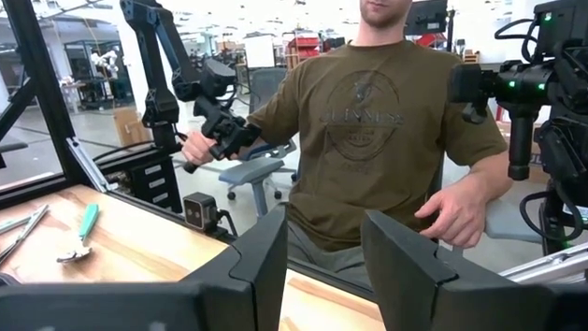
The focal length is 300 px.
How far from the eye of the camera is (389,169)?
608 mm

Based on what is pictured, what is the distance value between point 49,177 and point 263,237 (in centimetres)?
80.9

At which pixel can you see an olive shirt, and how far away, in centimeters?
(388, 128), 59.6 centimeters

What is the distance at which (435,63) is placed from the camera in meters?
0.592

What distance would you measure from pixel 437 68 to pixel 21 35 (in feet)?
2.632

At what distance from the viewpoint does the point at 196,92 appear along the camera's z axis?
0.637m

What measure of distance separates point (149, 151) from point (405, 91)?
0.683 metres

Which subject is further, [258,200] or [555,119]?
[258,200]

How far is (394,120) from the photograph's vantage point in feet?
1.942

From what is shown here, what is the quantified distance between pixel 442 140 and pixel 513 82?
255mm

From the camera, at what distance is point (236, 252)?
0.071 metres

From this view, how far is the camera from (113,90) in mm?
4545

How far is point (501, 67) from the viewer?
1.306 feet

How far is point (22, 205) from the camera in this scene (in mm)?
595

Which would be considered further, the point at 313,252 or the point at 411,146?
the point at 313,252

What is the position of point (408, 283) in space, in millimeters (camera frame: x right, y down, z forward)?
(27, 28, 70)

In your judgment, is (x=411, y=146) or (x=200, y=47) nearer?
(x=411, y=146)

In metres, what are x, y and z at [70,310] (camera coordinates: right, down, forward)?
(-0.026, 0.017, 0.036)
